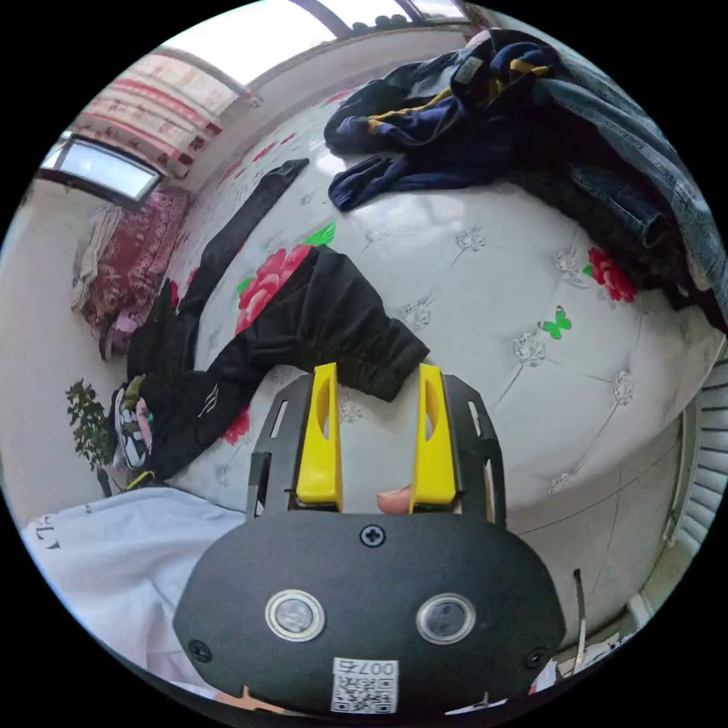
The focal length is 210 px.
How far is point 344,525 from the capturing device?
0.046m

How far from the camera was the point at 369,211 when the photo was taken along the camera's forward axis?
10.80 inches

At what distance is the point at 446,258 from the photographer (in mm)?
218

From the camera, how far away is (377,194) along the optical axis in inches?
10.80

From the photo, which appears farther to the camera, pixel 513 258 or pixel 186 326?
pixel 186 326

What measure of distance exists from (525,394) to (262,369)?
339 millimetres

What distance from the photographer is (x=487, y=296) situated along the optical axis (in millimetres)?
195

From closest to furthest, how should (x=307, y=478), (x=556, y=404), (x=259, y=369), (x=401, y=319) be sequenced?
(x=307, y=478), (x=556, y=404), (x=401, y=319), (x=259, y=369)

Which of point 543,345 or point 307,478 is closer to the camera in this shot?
point 307,478

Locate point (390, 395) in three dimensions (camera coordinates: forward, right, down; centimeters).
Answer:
(21.2, 2.6, 2.3)

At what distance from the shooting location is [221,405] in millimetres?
329

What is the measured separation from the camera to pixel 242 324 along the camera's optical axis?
35.9 cm

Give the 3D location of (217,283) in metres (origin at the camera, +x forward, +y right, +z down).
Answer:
(0.449, -0.387, -0.230)

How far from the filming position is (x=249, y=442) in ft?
0.999

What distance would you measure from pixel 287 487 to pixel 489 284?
0.246 meters

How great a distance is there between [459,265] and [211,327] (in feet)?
1.676

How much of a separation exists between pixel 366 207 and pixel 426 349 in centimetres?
25.6

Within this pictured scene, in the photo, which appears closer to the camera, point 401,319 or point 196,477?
point 401,319

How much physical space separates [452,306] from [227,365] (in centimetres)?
34.4

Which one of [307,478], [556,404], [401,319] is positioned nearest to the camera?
[307,478]

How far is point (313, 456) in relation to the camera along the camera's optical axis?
71 mm

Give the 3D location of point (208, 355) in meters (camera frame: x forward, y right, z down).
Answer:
(0.404, -0.354, -0.038)

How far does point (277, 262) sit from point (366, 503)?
1.349 ft
